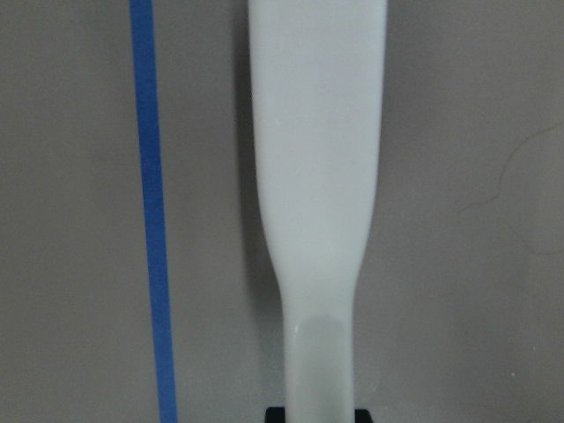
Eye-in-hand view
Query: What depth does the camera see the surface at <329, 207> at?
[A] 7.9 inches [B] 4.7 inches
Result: B
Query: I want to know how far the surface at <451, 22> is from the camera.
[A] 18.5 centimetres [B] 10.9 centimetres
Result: A
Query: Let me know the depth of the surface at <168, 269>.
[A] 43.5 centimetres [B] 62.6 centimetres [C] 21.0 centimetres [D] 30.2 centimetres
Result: C
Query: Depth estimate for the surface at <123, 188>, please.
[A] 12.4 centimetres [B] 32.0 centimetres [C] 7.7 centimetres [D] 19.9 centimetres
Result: D
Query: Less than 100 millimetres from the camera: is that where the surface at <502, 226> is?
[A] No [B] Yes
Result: A
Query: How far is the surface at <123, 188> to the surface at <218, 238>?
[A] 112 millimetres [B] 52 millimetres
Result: B
